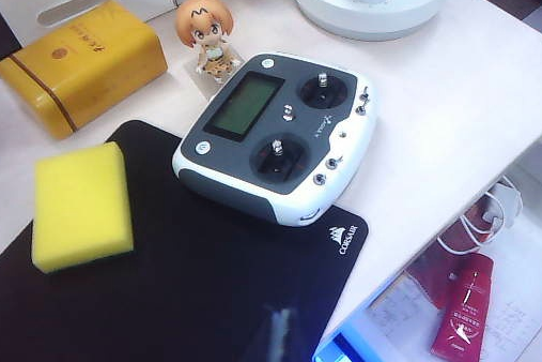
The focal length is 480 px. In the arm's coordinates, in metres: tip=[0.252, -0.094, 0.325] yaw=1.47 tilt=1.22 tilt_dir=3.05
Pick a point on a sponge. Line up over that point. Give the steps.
Sponge: at (79, 206)
Going straight down, the gripper lands: below the image
Error right in the image ≈ -0.202 m
Error up in the image ≈ 0.178 m
Image right, in the arm's axes = (cos(yaw), sin(yaw)) = (cos(1.47), sin(1.47)) = (0.101, 0.995)
Image up, in the arm's axes = (-sin(yaw), cos(yaw)) = (-0.995, 0.101)
Move = error right * image right + error up * image up = -0.202 * (0.101, 0.995) + 0.178 * (-0.995, 0.101) = (-0.198, -0.183) m
Target = tip + move = (0.252, -0.094) + (-0.198, -0.183) = (0.054, -0.277) m
Length of the move = sqrt((-0.198)^2 + (-0.183)^2) = 0.270 m
Lined up before the move (within 0.02 m)? 0.270 >= 0.02, so no
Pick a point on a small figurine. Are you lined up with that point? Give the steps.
Small figurine: at (210, 35)
Going straight down, the gripper lands: below the image
Error right in the image ≈ -0.114 m
Error up in the image ≈ 0.347 m
Image right, in the arm's axes = (cos(yaw), sin(yaw)) = (cos(1.47), sin(1.47)) = (0.101, 0.995)
Image up, in the arm's axes = (-sin(yaw), cos(yaw)) = (-0.995, 0.101)
Move = error right * image right + error up * image up = -0.114 * (0.101, 0.995) + 0.347 * (-0.995, 0.101) = (-0.357, -0.078) m
Target = tip + move = (0.252, -0.094) + (-0.357, -0.078) = (-0.105, -0.172) m
Length of the move = sqrt((-0.357)^2 + (-0.078)^2) = 0.365 m
Lined up (within 0.02 m)? 0.365 >= 0.02, so no
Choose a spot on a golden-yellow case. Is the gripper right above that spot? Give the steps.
Golden-yellow case: at (81, 64)
Going straight down, the gripper lands: below the image
Error right in the image ≈ -0.232 m
Error up in the image ≈ 0.312 m
Image right, in the arm's axes = (cos(yaw), sin(yaw)) = (cos(1.47), sin(1.47)) = (0.101, 0.995)
Image up, in the arm's axes = (-sin(yaw), cos(yaw)) = (-0.995, 0.101)
Move = error right * image right + error up * image up = -0.232 * (0.101, 0.995) + 0.312 * (-0.995, 0.101) = (-0.334, -0.199) m
Target = tip + move = (0.252, -0.094) + (-0.334, -0.199) = (-0.082, -0.293) m
Length of the move = sqrt((-0.334)^2 + (-0.199)^2) = 0.389 m
Lined up (within 0.02 m)? 0.389 >= 0.02, so no
